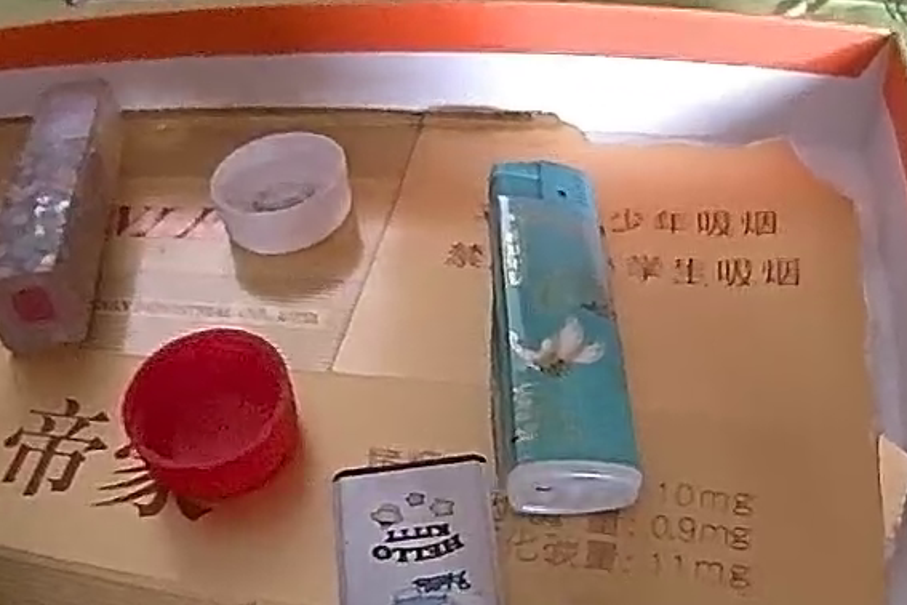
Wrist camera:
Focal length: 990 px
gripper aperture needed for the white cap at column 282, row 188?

30mm

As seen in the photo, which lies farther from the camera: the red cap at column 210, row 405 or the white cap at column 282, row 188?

the white cap

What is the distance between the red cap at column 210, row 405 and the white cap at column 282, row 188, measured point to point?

60mm

